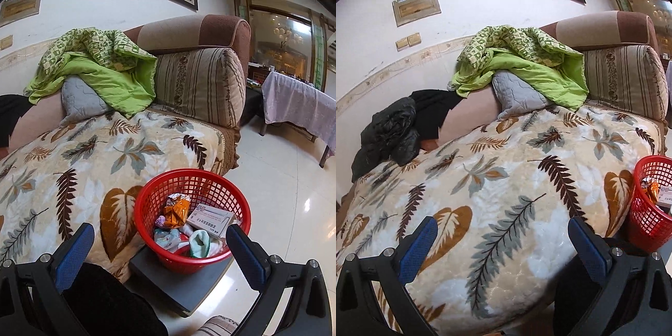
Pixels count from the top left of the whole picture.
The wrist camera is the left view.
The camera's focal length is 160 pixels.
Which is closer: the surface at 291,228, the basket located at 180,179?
The basket located at 180,179, I think.
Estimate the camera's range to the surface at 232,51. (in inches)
About 17.5 in from the camera.
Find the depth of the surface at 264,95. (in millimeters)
Roughly 1349 mm from the viewpoint.
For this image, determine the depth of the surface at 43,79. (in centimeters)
56.0 cm or so.
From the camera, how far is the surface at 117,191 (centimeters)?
The camera is 30.7 cm from the surface at 117,191.
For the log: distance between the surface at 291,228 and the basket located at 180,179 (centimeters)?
Just about 82.1 cm.
